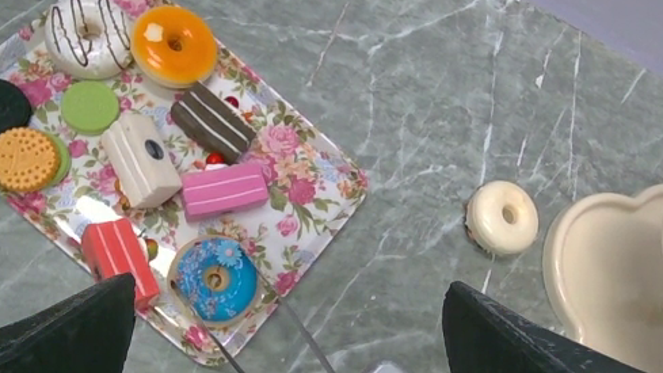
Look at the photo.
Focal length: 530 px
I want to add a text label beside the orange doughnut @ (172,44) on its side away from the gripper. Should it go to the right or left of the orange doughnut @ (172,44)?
Left
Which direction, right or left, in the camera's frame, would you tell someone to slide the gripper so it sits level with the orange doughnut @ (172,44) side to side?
Left
